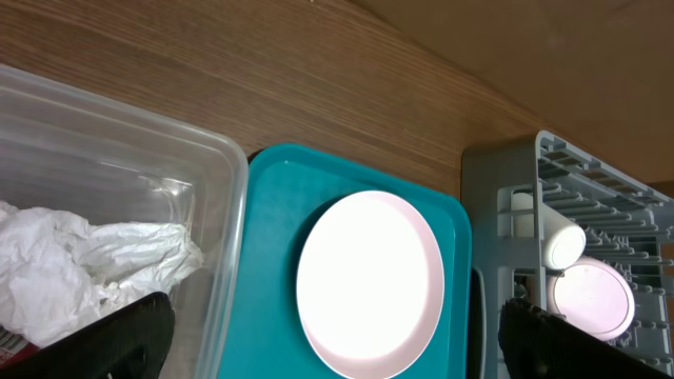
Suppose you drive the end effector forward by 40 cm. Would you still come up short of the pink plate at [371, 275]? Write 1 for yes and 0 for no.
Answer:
0
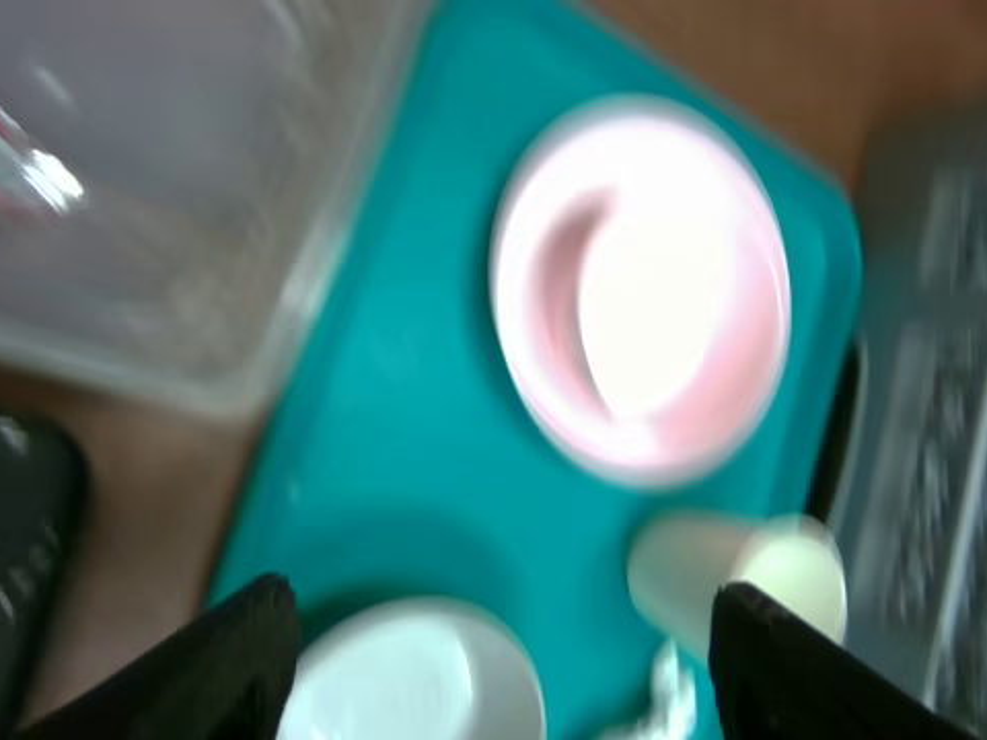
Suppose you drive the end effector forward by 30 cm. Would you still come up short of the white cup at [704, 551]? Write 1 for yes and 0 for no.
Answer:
0
